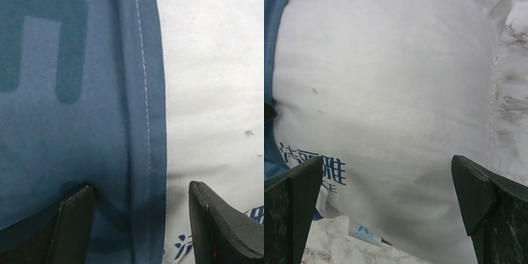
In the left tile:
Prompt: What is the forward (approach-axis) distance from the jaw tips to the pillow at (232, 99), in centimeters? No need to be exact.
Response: 4 centimeters

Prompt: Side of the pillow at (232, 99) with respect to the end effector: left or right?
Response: right

